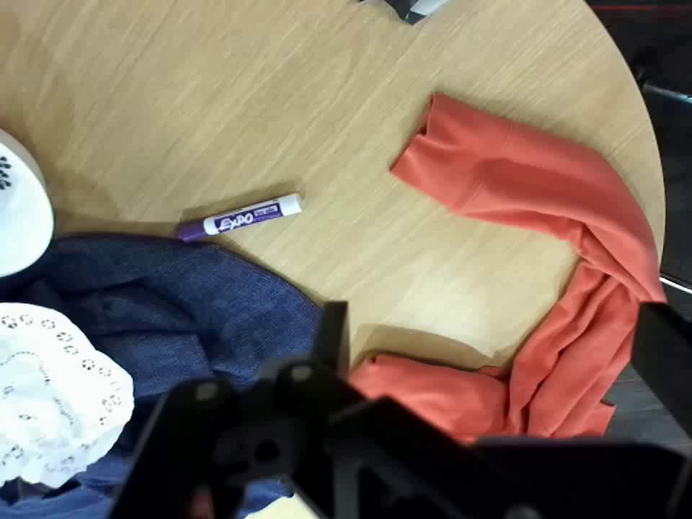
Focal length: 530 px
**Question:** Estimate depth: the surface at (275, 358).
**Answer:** around 60cm

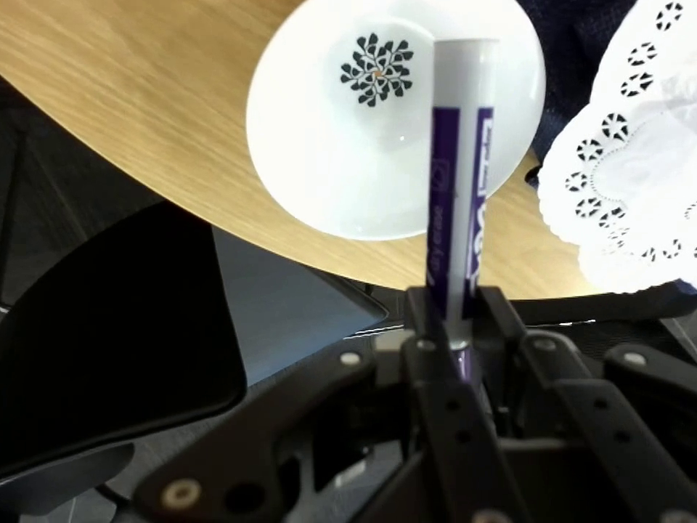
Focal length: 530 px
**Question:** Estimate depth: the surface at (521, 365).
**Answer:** around 12cm

